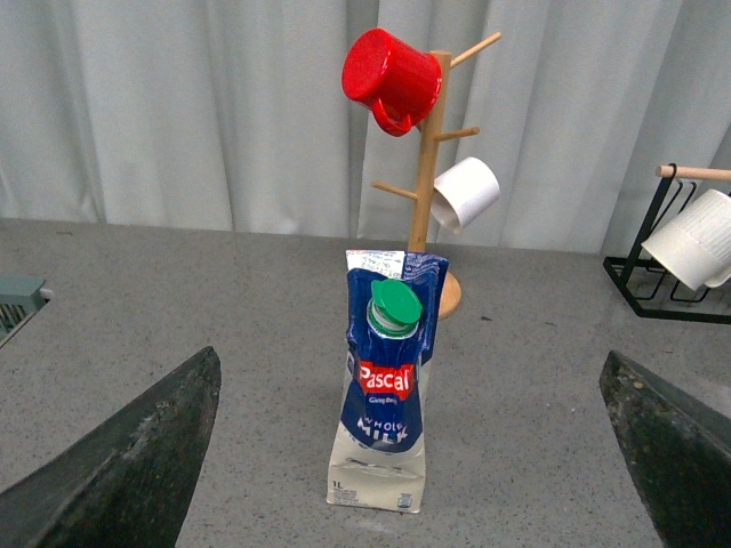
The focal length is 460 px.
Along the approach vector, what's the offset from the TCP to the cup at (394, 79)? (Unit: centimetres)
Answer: 36.1 cm
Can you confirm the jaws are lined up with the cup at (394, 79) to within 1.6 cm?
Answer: no
